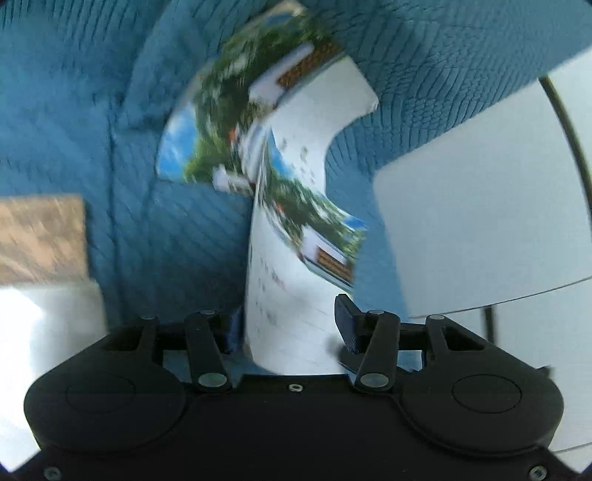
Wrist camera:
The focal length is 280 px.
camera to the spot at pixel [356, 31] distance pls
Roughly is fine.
Roughly 168 millimeters from the viewpoint.
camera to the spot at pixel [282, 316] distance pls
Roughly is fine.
Roughly 223 millimeters from the viewpoint.
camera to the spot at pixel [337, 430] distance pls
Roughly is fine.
Roughly 44 millimeters from the viewpoint.
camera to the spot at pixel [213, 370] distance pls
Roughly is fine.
Roughly 63 millimeters from the viewpoint.
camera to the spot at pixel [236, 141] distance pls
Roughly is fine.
Roughly 231 millimeters from the viewpoint.
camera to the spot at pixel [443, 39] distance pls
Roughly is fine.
Roughly 169 millimeters from the viewpoint.
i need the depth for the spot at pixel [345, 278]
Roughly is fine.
296 millimeters, roughly.
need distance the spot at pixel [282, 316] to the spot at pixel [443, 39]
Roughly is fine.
Close to 280 millimeters.
